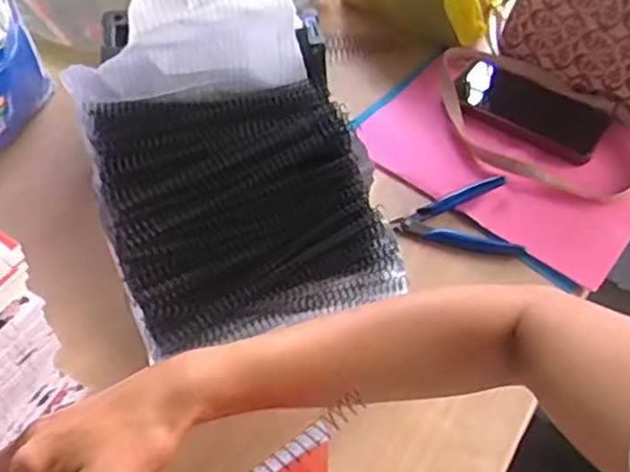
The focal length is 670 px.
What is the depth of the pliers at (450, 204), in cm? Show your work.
Edge pixels: (389, 222), (526, 255)
Real span across the line of sight ≈ 12.5 cm
Apparent span = √((526 − 389)² + (255 − 222)²) = 141 px
Depth = focal length × real span / apparent span = 670 × 12.5 / 141 = 59.4 cm
